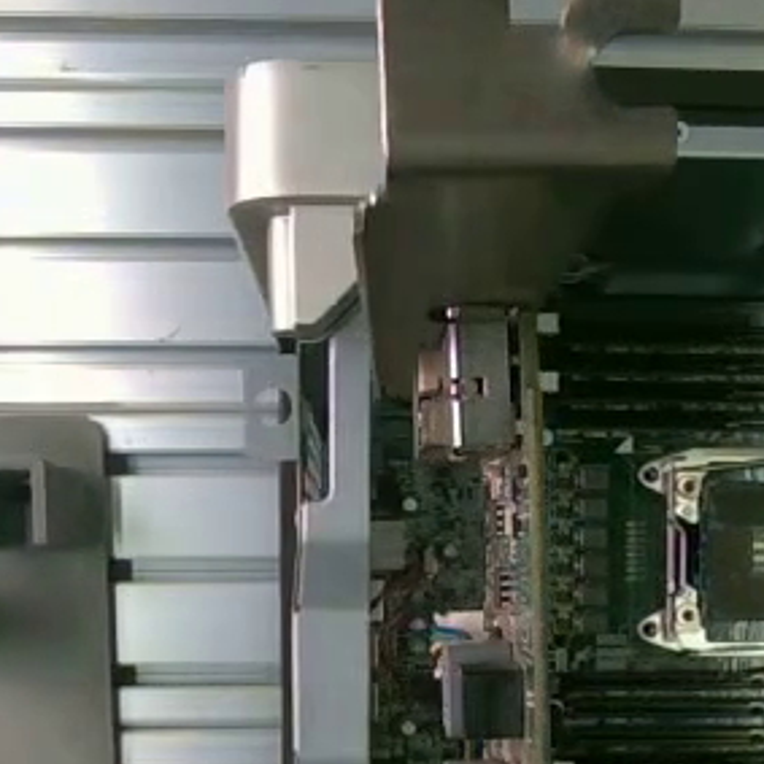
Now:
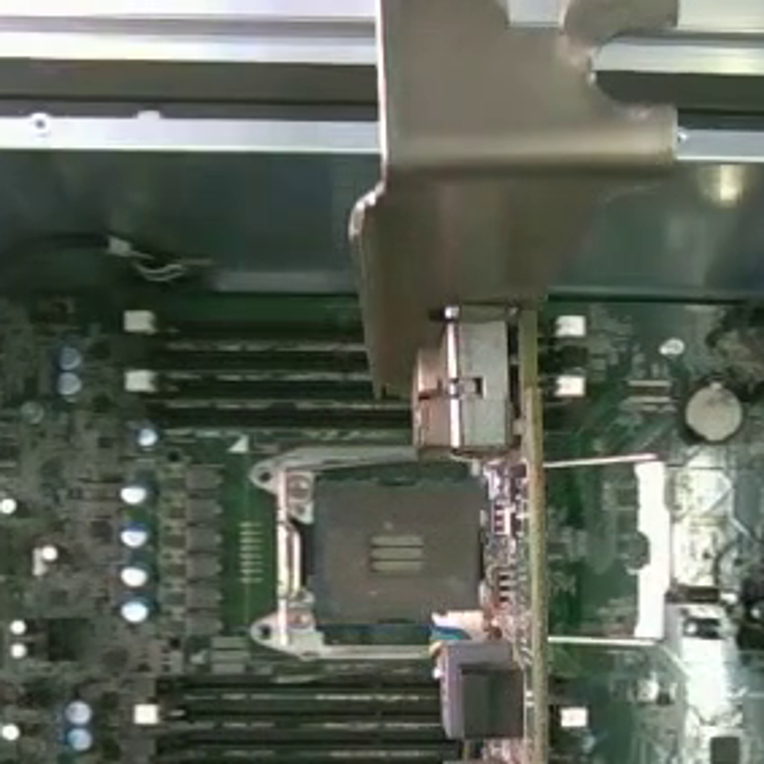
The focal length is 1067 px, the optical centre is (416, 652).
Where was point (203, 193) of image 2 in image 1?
[745, 200]
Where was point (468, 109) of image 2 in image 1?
moved
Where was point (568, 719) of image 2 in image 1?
out of view
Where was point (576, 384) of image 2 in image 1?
out of view
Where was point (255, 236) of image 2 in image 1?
[718, 242]
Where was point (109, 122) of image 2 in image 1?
[741, 133]
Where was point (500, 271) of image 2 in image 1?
on the gripper
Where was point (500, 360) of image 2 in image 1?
moved
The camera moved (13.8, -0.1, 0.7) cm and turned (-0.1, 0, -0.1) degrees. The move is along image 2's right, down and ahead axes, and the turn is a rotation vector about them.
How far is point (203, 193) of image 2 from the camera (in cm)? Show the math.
Same point in image 1: (745, 200)
Lens distortion: small
With the camera's turn undone = (745, 200) rotated by (0.1, 0, 0.1) degrees = (746, 198)
Shift in x = 746 - 203 = 543 px
Pixels from centre = 746 - 416 = 330 px
Depth = (focal length * move right - pixels from centre * move ahead) / shift = (1067 * 13.8 - 330 * 0.7) / 543 = (14724.6 - 231) / 543 = 14493.6 / 543 = 26.7 cm
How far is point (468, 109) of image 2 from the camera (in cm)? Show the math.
Same point in image 1: it moved, so can't triangulate
Depth ≈ 9.4 cm
